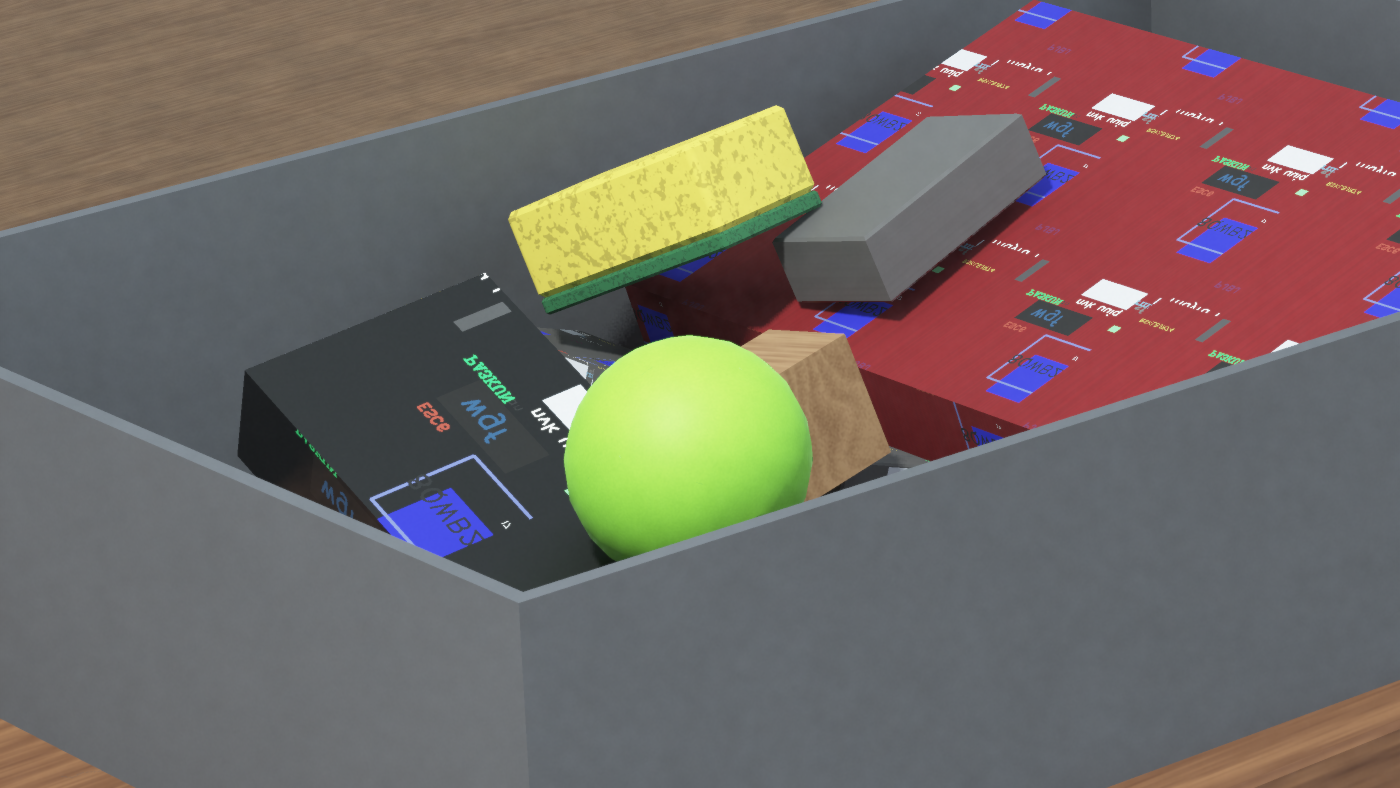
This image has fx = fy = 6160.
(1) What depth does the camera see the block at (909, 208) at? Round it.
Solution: 7 ft
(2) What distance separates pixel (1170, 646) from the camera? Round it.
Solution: 6 ft
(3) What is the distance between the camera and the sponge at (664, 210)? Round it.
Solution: 7 ft
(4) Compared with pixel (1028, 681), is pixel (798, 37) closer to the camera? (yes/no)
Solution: no
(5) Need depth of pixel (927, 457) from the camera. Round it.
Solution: 7 ft
